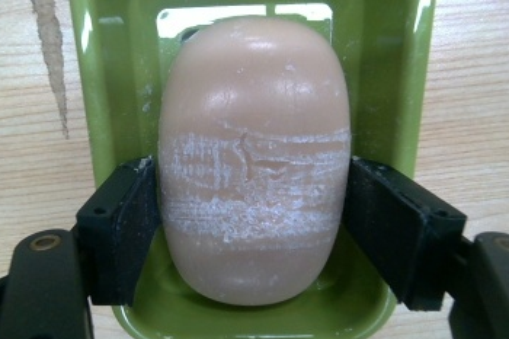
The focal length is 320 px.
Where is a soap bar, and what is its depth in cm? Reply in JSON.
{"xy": [255, 144], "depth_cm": 7.4}
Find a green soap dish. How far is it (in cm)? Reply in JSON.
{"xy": [130, 32], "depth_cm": 10.5}
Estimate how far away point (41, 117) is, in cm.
12.3
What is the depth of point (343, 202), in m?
0.09
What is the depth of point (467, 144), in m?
0.12
